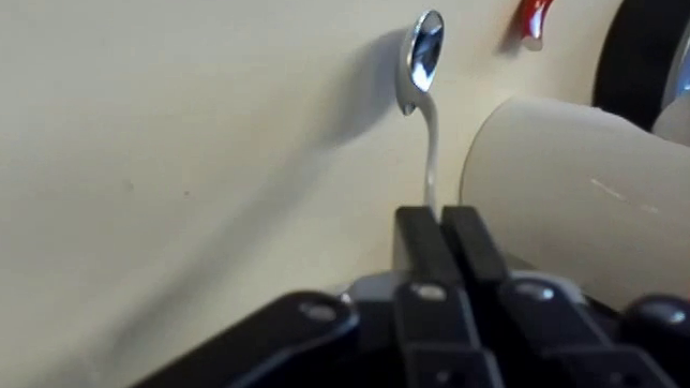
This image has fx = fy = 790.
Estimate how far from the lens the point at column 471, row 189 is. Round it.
34 cm

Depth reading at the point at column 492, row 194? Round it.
33 cm

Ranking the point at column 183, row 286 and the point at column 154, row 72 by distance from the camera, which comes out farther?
the point at column 183, row 286

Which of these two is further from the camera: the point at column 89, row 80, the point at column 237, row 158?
the point at column 237, row 158

